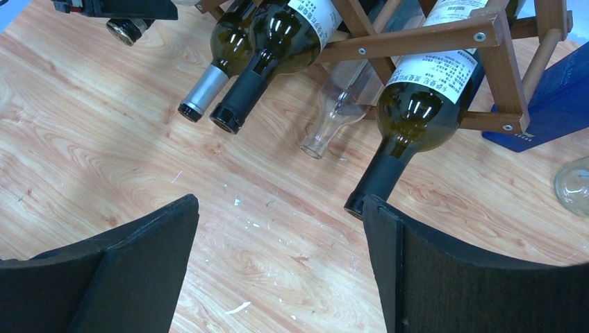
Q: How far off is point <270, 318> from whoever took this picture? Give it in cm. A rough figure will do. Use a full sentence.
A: From the lens, point <270, 318> is about 38cm away.
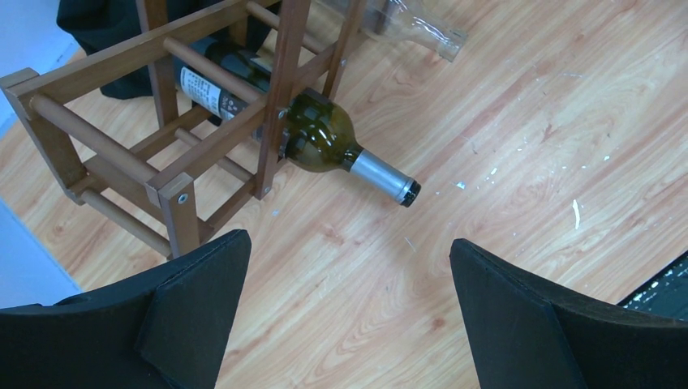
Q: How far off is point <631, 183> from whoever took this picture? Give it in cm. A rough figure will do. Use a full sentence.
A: From the lens, point <631, 183> is about 40cm away.
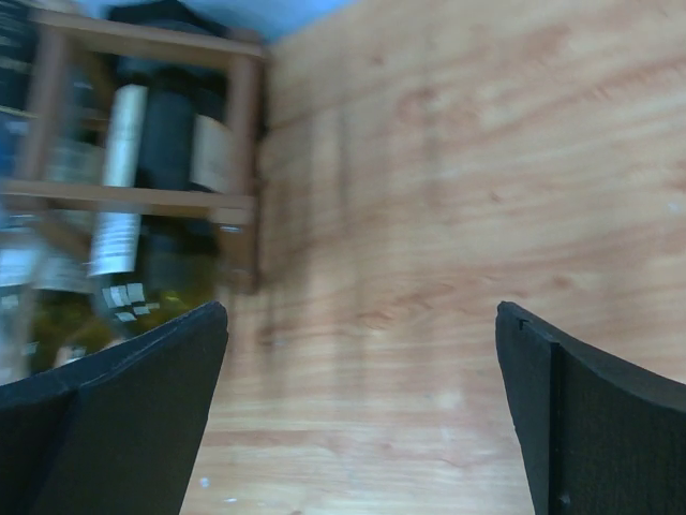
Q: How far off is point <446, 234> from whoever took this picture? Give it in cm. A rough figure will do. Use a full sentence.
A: From the lens, point <446, 234> is about 37cm away.
